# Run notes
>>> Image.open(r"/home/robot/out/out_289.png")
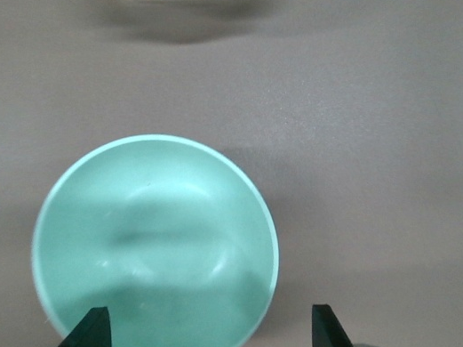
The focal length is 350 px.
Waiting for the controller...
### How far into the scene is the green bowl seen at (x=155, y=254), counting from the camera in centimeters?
22.6 cm.

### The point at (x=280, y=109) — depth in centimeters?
23.0 cm.

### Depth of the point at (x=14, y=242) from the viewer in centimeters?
23.2 cm.

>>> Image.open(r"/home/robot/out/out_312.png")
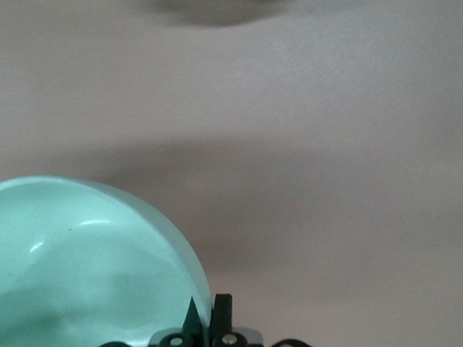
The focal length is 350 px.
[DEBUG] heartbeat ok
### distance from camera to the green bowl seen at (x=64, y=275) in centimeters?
18.9 cm.

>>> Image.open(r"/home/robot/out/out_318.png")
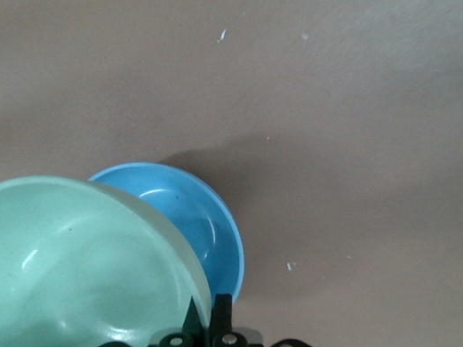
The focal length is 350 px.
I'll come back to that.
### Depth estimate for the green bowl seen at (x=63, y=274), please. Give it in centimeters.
18.0 cm.

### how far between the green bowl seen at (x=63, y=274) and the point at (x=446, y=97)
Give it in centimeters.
26.6 cm.

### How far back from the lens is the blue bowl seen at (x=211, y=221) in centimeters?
25.1 cm.

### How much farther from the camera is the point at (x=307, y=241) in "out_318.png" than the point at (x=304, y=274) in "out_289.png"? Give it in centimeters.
3.7 cm.

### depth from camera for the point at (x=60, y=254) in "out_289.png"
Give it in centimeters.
19.9 cm.

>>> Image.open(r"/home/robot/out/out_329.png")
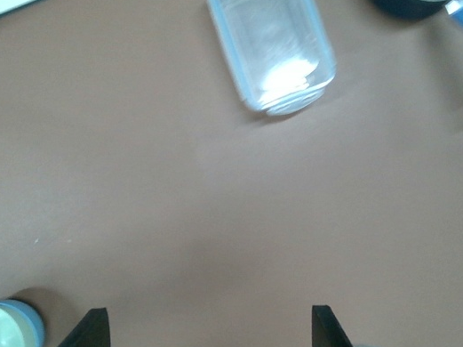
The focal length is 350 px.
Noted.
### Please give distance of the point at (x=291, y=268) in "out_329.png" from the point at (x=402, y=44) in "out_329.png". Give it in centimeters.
40.2 cm.

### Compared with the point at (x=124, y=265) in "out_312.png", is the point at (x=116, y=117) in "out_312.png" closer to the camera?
No.

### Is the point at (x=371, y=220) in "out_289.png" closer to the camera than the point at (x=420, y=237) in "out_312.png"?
Yes.

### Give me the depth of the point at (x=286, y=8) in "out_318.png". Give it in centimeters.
24.1 cm.

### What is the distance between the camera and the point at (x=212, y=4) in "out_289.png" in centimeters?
23.1 cm.

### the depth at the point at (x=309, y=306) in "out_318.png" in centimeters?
27.4 cm.

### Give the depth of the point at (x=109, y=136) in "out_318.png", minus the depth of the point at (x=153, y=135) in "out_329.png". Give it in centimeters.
-30.2 cm.

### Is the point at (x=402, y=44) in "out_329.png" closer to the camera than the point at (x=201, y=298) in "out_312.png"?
No.

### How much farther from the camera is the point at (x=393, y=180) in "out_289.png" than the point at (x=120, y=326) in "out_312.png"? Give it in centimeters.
3.6 cm.

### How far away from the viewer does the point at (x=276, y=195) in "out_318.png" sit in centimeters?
26.3 cm.

